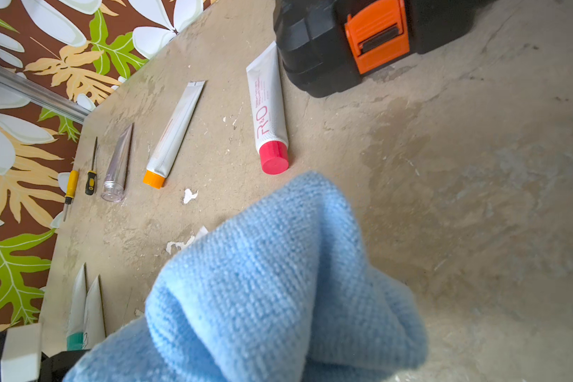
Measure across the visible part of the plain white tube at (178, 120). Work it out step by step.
Physical size ≈ 17.1 cm
Edge pixels: (150, 185), (196, 81)
Size in pixels = √((196 - 150)² + (185 - 81)²) = 114 px
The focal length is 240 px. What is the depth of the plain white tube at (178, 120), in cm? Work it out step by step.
Depth = focal length × physical size / size in pixels = 240 × 17.1 / 114 = 36.0 cm
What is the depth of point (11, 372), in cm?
17.2
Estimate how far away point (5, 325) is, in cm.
59.7
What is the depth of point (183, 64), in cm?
43.2
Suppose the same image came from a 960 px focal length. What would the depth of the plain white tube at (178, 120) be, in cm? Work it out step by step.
Depth = focal length × physical size / size in pixels = 960 × 17.1 / 114 = 144.0 cm
